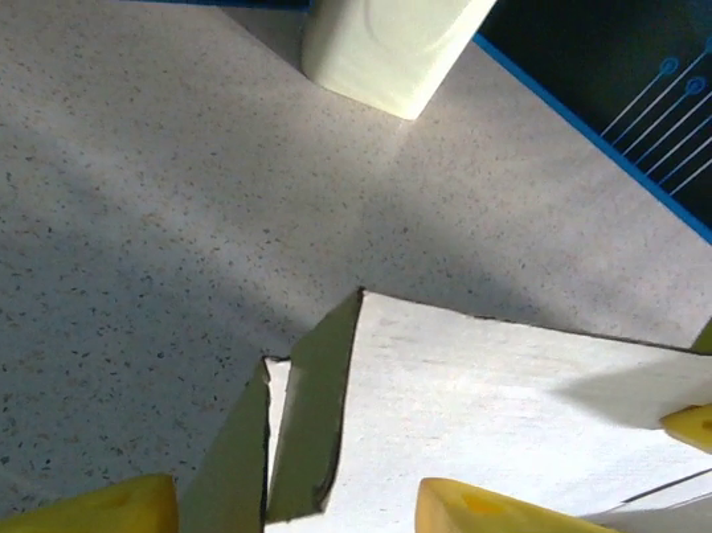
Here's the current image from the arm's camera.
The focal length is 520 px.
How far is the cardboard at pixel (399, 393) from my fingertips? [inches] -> around 1.2 inches
